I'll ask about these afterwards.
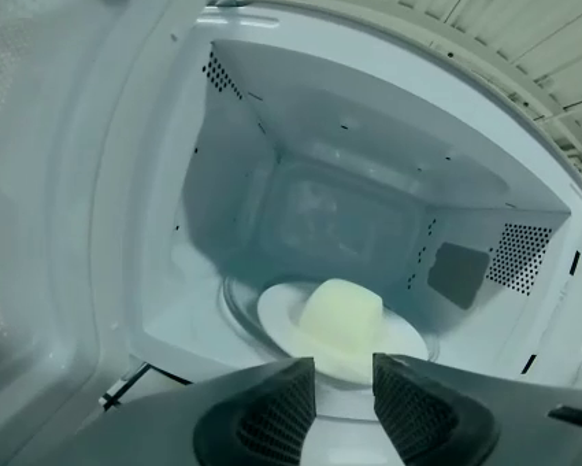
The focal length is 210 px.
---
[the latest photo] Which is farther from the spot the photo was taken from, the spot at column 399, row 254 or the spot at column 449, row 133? The spot at column 399, row 254
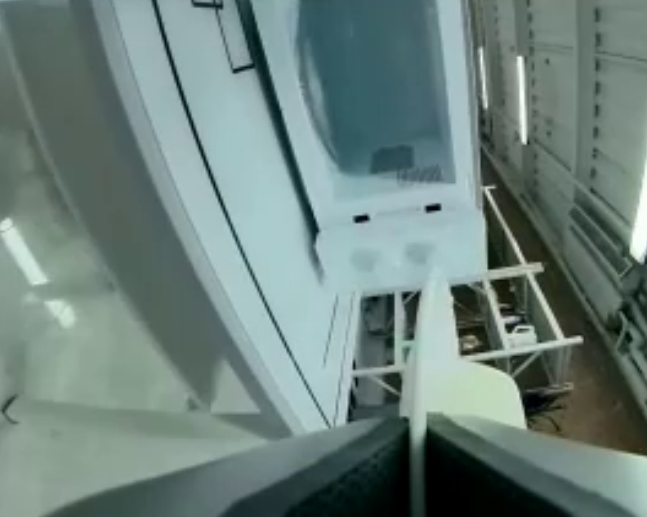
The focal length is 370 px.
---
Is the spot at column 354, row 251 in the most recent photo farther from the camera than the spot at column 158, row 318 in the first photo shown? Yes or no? Yes
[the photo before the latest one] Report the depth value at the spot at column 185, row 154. 12.6 centimeters
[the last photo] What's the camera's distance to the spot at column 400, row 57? 40.9 centimeters
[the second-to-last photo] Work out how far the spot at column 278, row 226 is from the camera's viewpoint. 35.5 centimeters
